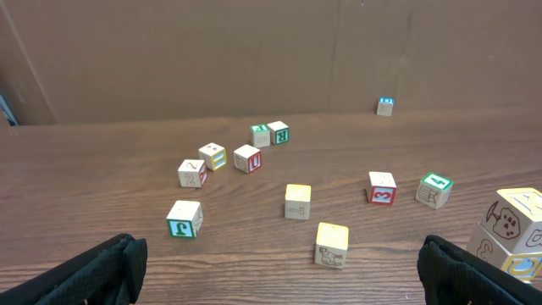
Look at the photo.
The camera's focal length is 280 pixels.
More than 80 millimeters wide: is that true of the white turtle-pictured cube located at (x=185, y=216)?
no
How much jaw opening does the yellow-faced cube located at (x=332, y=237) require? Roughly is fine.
30 millimeters
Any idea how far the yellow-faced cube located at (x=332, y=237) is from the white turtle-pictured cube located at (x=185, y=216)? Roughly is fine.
160 millimeters
